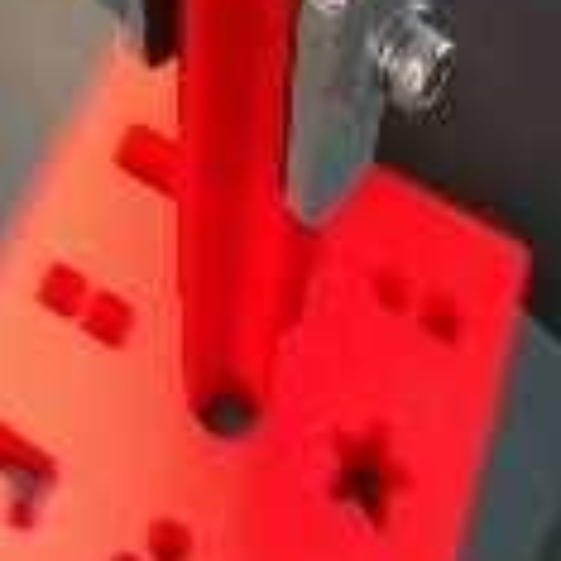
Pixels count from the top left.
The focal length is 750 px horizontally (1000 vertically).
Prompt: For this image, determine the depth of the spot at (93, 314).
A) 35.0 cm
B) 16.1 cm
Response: A

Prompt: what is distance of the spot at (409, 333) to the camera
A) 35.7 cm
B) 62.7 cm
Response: A

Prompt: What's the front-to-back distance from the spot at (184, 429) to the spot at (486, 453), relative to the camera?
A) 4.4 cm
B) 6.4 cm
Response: B

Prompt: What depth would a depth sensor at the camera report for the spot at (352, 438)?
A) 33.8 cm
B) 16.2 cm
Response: A

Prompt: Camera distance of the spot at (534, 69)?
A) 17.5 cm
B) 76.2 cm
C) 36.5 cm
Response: C

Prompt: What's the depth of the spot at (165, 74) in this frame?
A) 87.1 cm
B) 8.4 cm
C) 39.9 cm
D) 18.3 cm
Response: C

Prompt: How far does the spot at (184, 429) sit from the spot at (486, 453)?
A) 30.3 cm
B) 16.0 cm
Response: B

